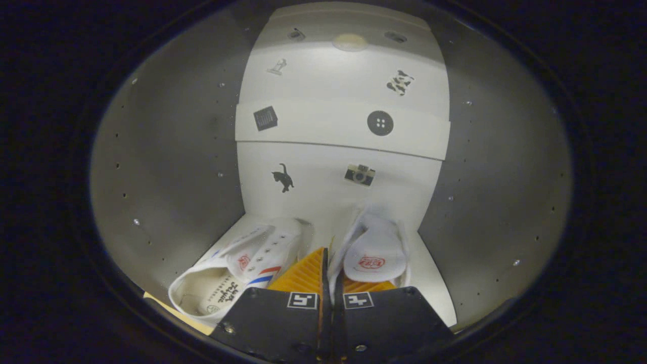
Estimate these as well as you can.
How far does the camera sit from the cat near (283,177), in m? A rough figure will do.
I'd estimate 0.26 m.

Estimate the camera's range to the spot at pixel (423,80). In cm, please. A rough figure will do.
Roughly 18 cm from the viewpoint.

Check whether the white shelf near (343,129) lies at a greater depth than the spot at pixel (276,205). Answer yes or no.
No

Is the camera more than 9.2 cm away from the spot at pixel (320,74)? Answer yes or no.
Yes

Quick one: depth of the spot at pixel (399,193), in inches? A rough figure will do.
Approximately 10 in.

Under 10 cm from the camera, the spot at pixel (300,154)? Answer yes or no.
No

